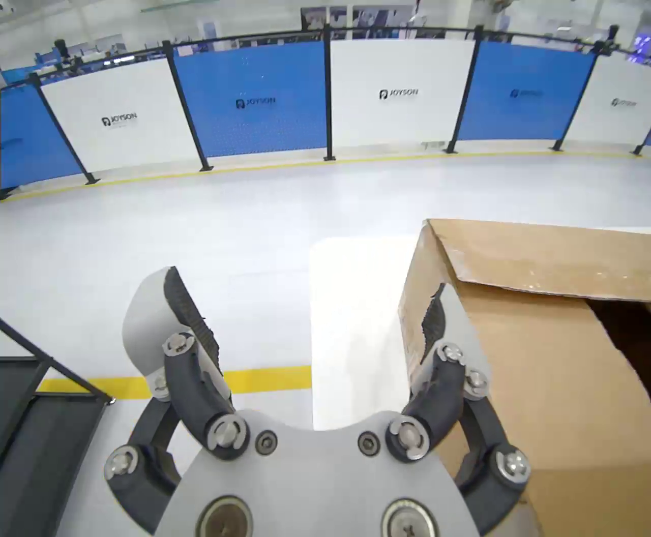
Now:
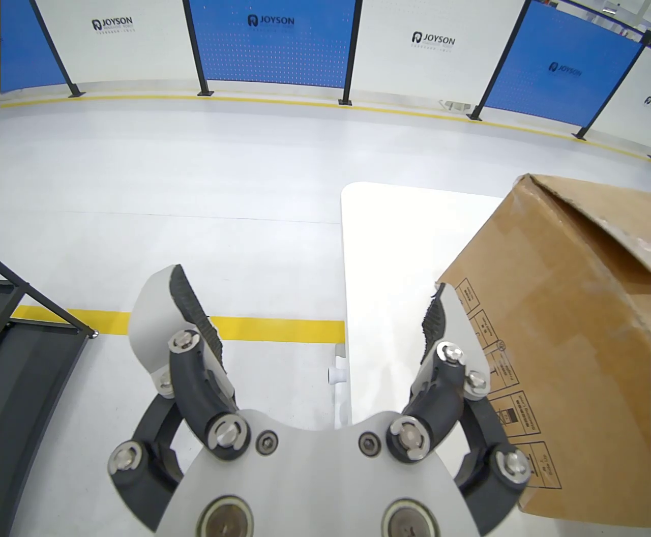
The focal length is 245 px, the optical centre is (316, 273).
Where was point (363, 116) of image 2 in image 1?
[347, 168]
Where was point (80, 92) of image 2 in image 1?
[95, 179]
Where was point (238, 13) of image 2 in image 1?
[227, 99]
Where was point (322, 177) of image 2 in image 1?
[314, 227]
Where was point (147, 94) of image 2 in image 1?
[155, 175]
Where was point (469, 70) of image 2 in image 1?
[436, 113]
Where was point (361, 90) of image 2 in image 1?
[344, 146]
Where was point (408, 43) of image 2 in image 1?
[376, 101]
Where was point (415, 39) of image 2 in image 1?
[382, 96]
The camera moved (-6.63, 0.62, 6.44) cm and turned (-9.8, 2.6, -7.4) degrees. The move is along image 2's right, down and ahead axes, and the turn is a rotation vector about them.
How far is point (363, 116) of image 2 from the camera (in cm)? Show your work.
Match in image 1: (347, 168)
Lens distortion: small
Corrected for the turn = (347, 168) rotated by (9.8, -2.6, 7.4) degrees = (355, 120)
Parallax in x = 355 - 363 = -8 px, too small to triangulate
Estimated depth: about 228.5 cm
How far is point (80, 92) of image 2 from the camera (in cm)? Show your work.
Match in image 1: (95, 179)
Lens distortion: too large to triangulate
Estimated depth: about 226.3 cm
